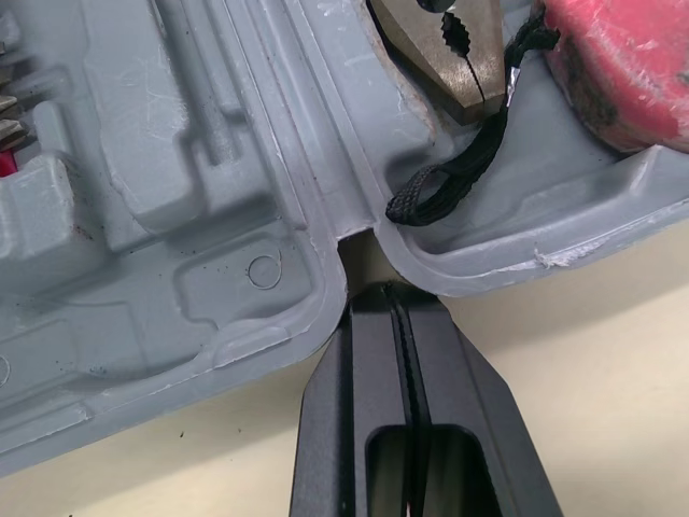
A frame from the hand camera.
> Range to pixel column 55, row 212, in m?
Approximately 0.096 m
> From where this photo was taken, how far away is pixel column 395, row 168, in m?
Approximately 0.090 m
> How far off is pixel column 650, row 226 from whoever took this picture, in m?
Approximately 0.084 m
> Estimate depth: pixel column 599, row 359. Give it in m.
Approximately 0.100 m
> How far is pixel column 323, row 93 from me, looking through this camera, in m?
Approximately 0.091 m
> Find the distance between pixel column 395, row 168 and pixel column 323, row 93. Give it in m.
Approximately 0.023 m
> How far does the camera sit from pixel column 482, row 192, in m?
Approximately 0.102 m
